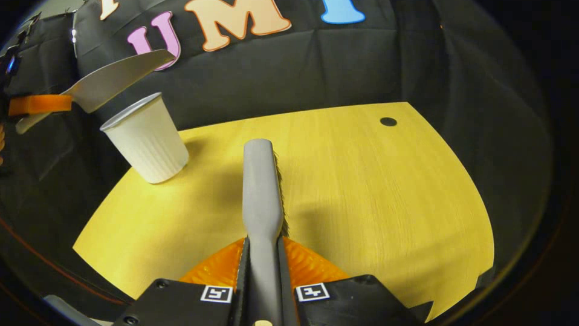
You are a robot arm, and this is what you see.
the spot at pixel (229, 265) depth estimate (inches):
3.7
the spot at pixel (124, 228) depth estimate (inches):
15.4
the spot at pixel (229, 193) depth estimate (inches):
19.2
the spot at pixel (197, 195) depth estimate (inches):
19.5
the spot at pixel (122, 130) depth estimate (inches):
15.5
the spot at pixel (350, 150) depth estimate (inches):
22.0
